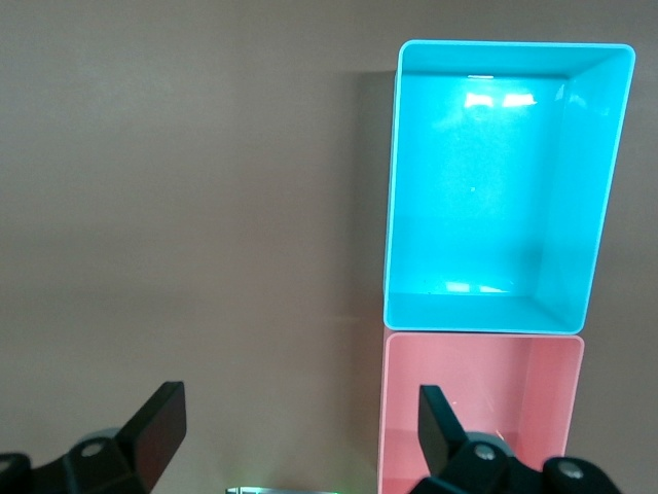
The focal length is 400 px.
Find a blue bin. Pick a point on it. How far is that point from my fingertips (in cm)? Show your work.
Where the fingertips would meet: at (305, 393), depth ≈ 16.4 cm
Blue bin: at (508, 128), depth ≈ 51.7 cm
Forward = object depth - fingertip depth = 51.7 - 16.4 = 35.3 cm
Right of the fingertips ≈ 24.2 cm
Down from the fingertips ≈ -21.7 cm
Straight-line distance = √(forward² + right² + down²) = √(35.3² + 24.2² + (-21.7)²) = 48.0 cm
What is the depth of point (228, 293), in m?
0.579
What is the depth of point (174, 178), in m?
0.543
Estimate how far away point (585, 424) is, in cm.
61.6
